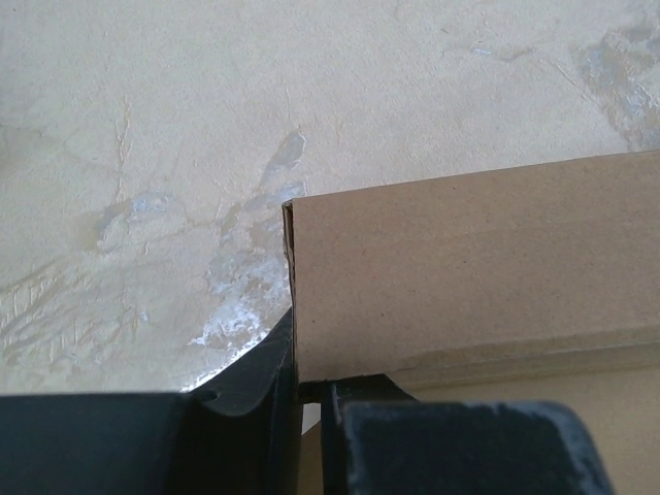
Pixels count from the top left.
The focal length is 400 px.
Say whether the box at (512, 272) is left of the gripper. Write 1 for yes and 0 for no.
0

